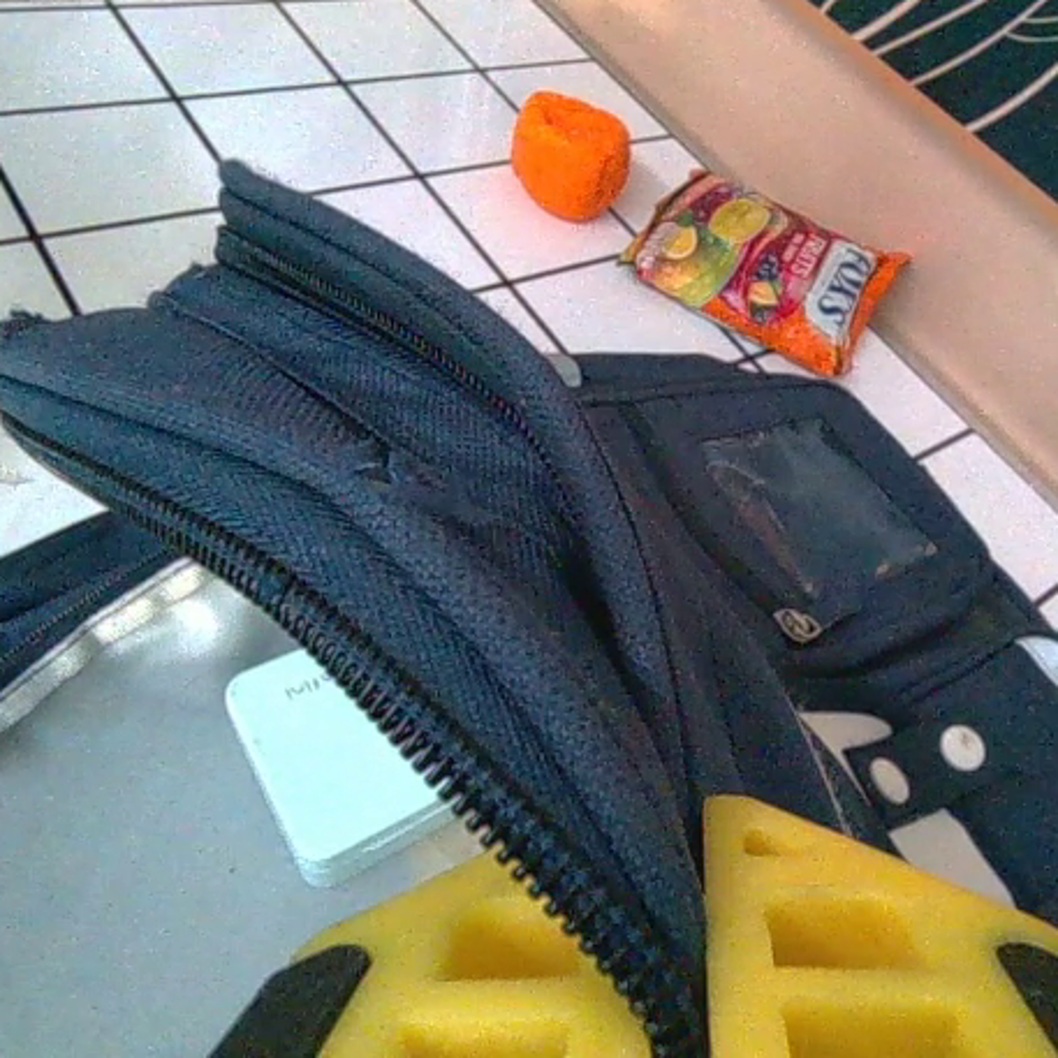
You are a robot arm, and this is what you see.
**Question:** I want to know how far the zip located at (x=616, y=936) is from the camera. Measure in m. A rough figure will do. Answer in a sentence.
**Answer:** The estimated depth of the zip located at (x=616, y=936) from the camera is 0.06 m.

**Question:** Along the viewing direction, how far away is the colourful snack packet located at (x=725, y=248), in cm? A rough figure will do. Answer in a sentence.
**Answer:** Relative to the camera, the colourful snack packet located at (x=725, y=248) sits at a depth of 52 cm.

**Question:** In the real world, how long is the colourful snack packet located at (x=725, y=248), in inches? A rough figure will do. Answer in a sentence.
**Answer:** The object referred to as the colourful snack packet located at (x=725, y=248) is roughly 6 in long.

